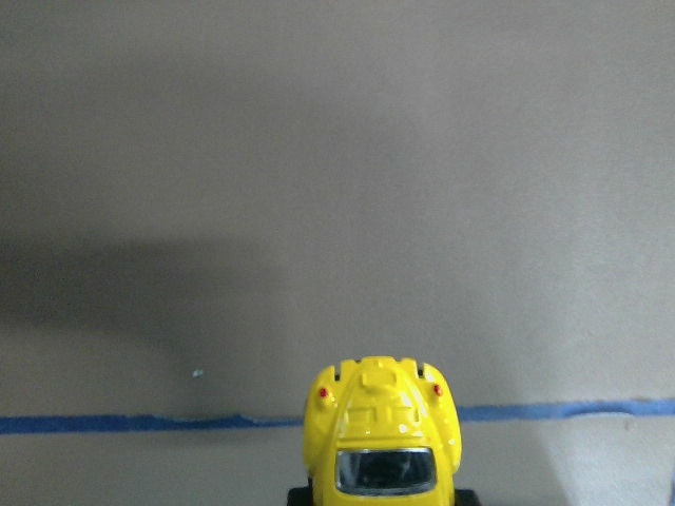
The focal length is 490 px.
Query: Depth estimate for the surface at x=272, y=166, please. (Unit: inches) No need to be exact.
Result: Approximately 9 in.
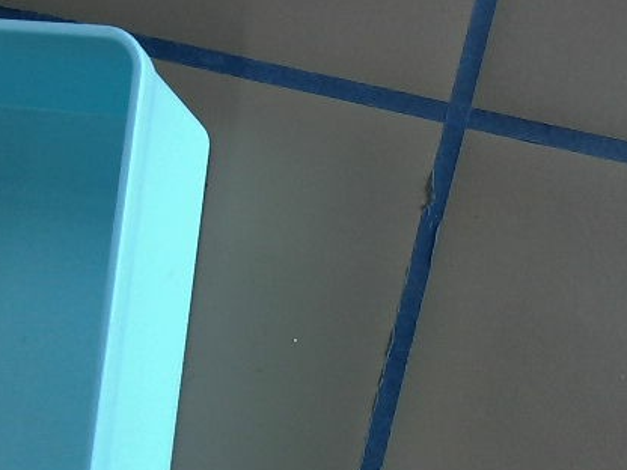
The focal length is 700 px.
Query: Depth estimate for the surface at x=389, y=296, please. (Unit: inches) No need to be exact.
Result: Approximately 13 in.
